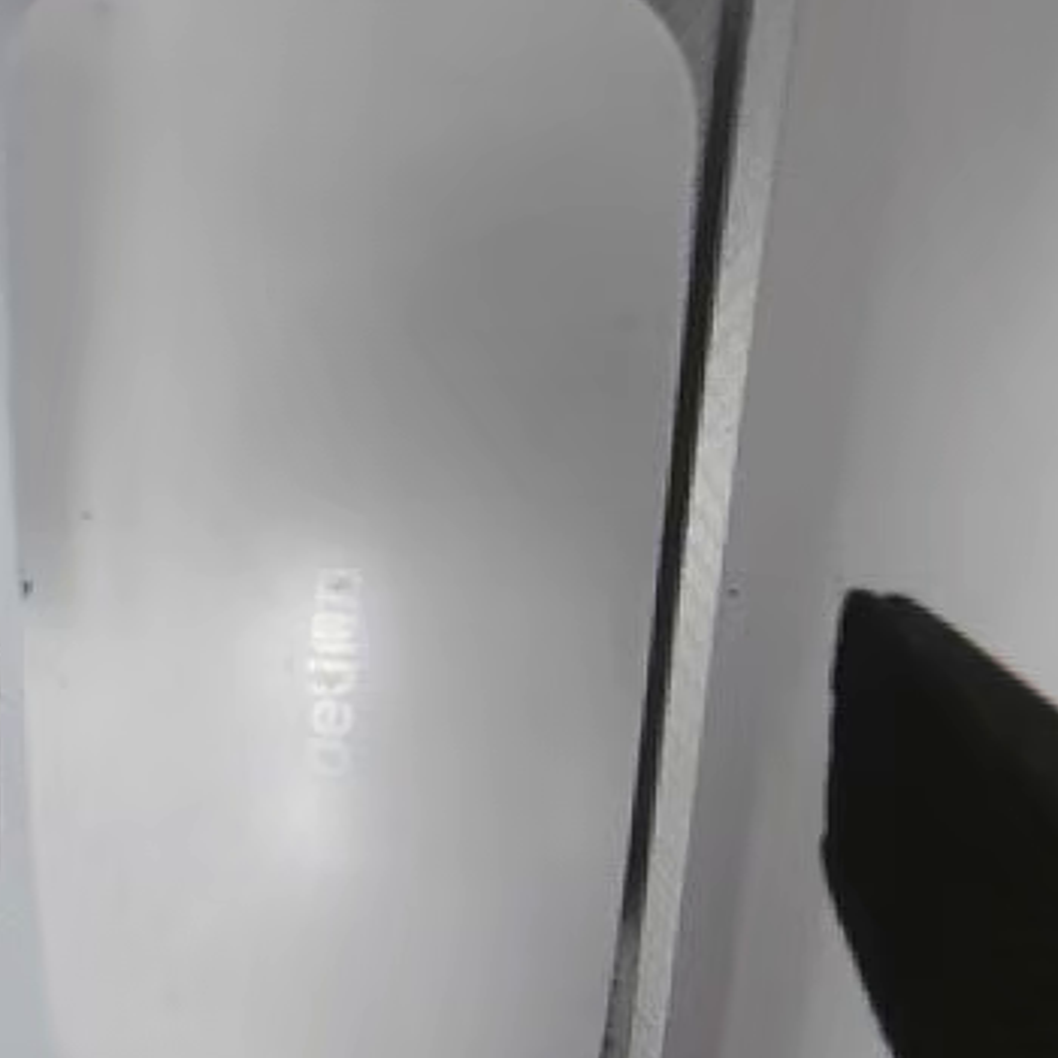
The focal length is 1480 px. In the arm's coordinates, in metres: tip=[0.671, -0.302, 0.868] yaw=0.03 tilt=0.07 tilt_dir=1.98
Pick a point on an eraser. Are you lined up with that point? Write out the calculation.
Eraser: pixel (352, 536)
Where the gripper would land: (405, 555)
Error right in the picture ≈ -0.005 m
Error up in the picture ≈ 0.002 m
Picture right, in the arm's axes = (cos(yaw), sin(yaw)) = (cos(0.03), sin(0.03)) = (1.000, 0.030)
Picture up, in the arm's axes = (-sin(yaw), cos(yaw)) = (-0.030, 1.000)
Move = error right · picture right + error up · picture up = -0.005 · (1.000, 0.030) + 0.002 · (-0.030, 1.000) = (-0.005, 0.002) m
Goal = tip + move = (0.671, -0.302) + (-0.005, 0.002) = (0.666, -0.300) m
Length of the move = √((-0.005)² + 0.002²) = 0.005 m
Lined up (within 0.02 m)? 0.005 < 0.02, so yes
